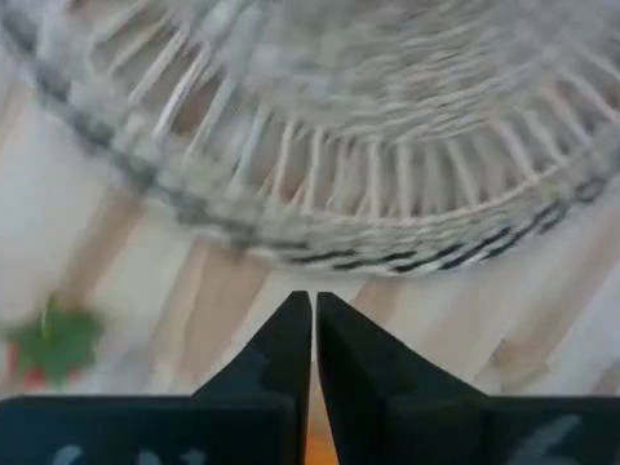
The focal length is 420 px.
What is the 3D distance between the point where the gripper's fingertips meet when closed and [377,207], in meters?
0.103

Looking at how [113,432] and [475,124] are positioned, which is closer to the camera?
[113,432]

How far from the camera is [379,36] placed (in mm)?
189

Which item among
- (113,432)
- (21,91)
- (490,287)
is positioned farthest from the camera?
(490,287)

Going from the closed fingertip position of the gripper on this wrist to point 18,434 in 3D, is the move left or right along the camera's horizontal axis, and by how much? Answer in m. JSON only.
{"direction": "left", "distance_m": 0.026}

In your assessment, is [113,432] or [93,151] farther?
[93,151]

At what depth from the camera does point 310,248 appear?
0.200m

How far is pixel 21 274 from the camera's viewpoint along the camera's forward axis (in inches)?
6.84

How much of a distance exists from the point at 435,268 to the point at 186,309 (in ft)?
0.400

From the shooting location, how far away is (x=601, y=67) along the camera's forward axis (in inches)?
8.51

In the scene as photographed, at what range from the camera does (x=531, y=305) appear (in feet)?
0.777

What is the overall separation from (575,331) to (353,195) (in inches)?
6.17

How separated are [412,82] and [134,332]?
0.173 meters

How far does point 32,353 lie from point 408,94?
0.688 ft

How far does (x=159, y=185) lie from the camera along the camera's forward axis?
0.592 feet

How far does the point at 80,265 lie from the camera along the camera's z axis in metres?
0.179

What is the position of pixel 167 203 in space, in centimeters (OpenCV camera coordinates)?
(-6.4, -1.3, 18.3)

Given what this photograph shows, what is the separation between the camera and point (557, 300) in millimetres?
240

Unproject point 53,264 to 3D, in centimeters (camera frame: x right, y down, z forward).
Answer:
(-11.4, 1.4, 17.6)

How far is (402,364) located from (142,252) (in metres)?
0.148

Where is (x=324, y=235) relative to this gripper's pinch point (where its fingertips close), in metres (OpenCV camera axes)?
(0.006, -0.019, 0.090)

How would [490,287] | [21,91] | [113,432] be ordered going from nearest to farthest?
[113,432]
[21,91]
[490,287]

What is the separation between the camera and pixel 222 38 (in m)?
0.174

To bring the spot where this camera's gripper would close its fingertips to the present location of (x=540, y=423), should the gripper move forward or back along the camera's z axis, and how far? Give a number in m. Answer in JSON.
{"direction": "back", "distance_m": 0.073}

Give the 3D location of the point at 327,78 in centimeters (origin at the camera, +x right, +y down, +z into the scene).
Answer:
(0.7, -6.8, 18.7)

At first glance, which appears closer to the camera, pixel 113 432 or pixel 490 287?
pixel 113 432
